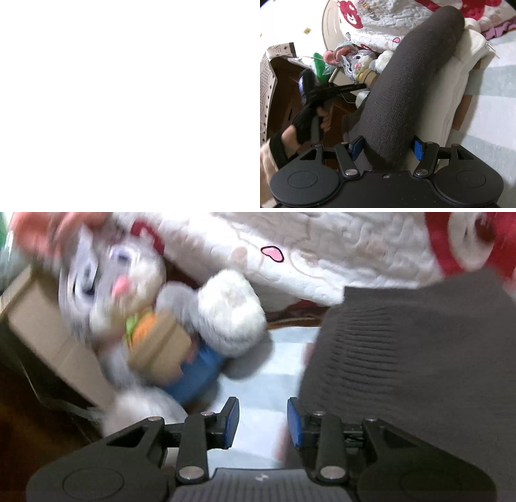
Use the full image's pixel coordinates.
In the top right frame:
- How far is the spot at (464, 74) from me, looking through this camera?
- 6.8 in
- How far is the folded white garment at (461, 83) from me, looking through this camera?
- 6.7 in
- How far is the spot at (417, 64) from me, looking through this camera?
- 5.4 in
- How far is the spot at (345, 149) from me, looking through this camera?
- 3.4 in
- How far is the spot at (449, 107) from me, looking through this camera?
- 6.4 in
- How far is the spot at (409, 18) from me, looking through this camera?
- 12.6 in
